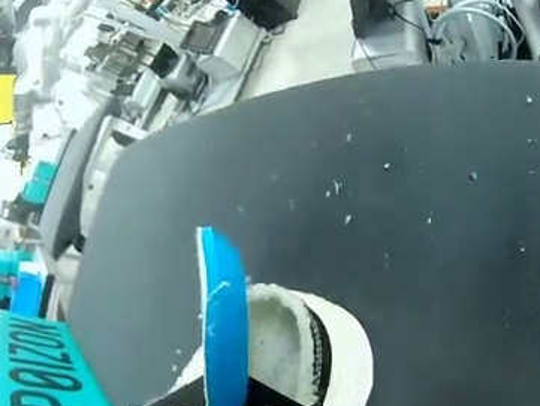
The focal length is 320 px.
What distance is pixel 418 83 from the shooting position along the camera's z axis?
0.603 ft

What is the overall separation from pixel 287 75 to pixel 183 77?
851mm

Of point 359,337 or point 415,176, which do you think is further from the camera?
point 415,176

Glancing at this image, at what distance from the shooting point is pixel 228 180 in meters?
0.283

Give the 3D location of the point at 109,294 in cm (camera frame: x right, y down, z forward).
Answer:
(-22.2, 12.1, 38.5)

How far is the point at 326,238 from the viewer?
18.9 centimetres

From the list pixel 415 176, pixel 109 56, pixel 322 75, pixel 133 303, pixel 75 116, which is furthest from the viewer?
pixel 75 116

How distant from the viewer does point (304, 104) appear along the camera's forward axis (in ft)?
0.828

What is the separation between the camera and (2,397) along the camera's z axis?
18.9cm

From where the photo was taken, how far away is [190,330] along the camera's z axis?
0.783ft

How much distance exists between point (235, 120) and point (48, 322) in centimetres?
51.2

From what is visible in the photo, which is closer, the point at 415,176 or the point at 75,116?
the point at 415,176

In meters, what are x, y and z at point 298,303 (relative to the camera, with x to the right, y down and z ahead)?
(0.013, 0.043, 0.133)

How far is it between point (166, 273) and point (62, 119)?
175.19 inches

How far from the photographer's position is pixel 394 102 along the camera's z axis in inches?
7.53

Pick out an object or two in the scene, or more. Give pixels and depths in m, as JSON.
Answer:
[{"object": "insole", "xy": [219, 333], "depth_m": 0.084}]

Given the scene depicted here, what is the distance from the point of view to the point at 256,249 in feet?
0.738

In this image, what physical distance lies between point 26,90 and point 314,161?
1346mm
